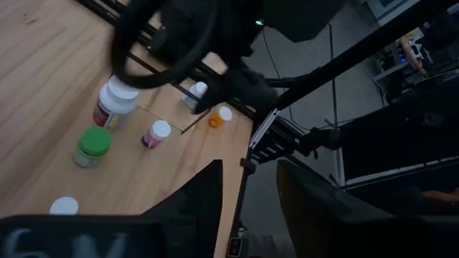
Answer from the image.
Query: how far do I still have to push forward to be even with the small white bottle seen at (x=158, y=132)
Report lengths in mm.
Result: 341 millimeters.
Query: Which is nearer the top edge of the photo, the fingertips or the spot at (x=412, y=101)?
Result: The spot at (x=412, y=101).
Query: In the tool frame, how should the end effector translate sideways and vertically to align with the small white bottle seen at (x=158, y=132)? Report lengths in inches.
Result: Left by 6.2 inches, then down by 4.2 inches.
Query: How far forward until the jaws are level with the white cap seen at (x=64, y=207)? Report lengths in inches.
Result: 7.2 inches.
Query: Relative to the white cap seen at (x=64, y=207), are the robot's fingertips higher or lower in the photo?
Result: Higher.
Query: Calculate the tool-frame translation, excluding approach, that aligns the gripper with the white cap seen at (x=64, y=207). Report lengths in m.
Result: Left by 0.255 meters, then down by 0.165 meters.
